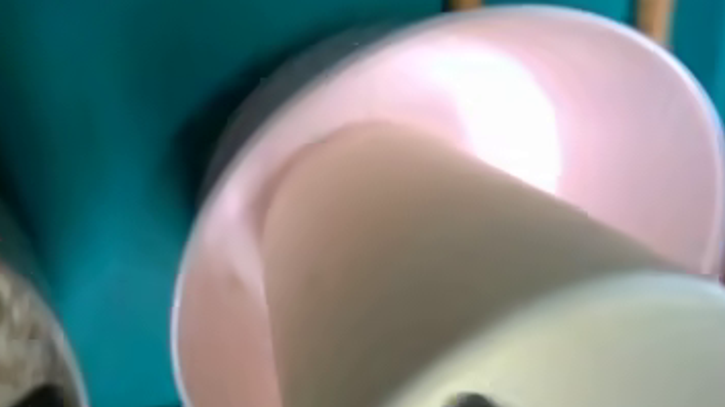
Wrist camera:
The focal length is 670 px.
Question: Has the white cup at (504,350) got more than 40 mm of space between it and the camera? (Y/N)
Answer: Y.

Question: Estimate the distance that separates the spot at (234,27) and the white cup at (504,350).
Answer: 95 mm.

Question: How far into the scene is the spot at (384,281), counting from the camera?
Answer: 101 mm.

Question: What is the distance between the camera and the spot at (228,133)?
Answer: 155 mm.

